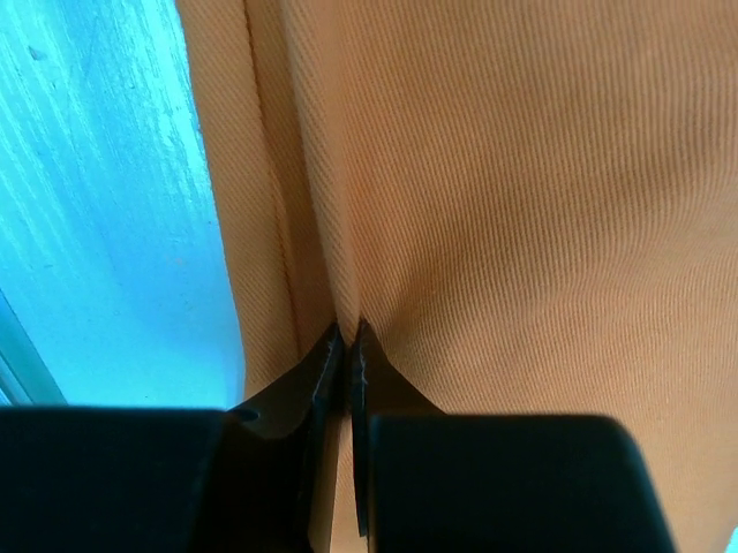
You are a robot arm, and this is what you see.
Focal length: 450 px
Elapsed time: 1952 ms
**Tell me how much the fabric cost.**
I can't tell what the fabric cost from a photo.

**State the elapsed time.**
1952 ms

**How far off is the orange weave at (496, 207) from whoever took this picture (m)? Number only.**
0.126

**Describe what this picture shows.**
Two dark gripper fingers pinch a raised fold of orange-brown ribbed fabric that lies on a bright blue surface.

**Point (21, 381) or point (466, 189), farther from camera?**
point (21, 381)

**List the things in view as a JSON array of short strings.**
["orange-brown ribbed fabric", "bright blue surface", "dark gripper fingers"]

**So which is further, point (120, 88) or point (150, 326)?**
point (150, 326)

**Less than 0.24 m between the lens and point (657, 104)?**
yes

